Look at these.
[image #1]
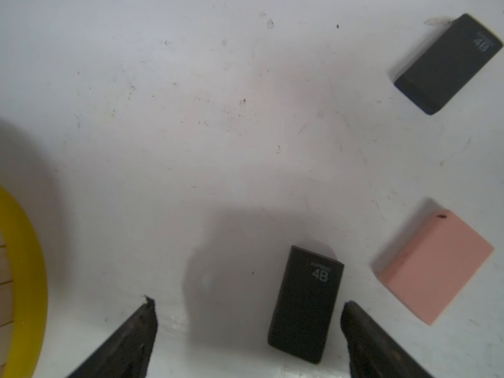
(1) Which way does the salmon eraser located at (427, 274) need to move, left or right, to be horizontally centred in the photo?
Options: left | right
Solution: left
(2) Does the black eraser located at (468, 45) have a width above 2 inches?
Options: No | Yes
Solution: No
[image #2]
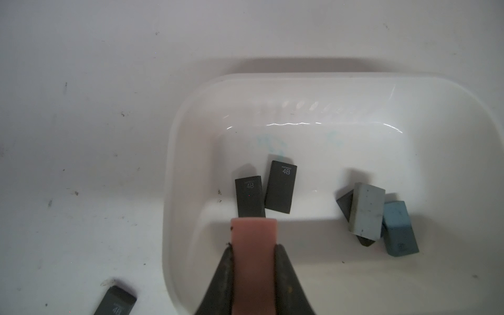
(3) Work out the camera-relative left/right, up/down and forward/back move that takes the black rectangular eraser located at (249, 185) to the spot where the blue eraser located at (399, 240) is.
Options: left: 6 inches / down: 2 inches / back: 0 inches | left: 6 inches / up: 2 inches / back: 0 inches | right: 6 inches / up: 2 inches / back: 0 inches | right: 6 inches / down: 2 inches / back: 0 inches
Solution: right: 6 inches / down: 2 inches / back: 0 inches
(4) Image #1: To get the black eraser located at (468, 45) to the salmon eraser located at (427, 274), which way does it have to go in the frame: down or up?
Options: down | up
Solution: down
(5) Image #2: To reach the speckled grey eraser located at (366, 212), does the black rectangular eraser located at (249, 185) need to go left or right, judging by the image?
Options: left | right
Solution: right
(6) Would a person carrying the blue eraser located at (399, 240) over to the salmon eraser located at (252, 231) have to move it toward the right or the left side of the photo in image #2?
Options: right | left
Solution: left
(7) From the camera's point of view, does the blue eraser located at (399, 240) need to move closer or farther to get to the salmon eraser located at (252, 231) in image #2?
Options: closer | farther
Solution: closer
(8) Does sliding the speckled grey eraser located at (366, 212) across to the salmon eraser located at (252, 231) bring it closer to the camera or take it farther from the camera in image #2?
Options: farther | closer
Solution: closer
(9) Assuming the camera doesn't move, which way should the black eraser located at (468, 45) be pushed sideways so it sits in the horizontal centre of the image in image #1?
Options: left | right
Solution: left
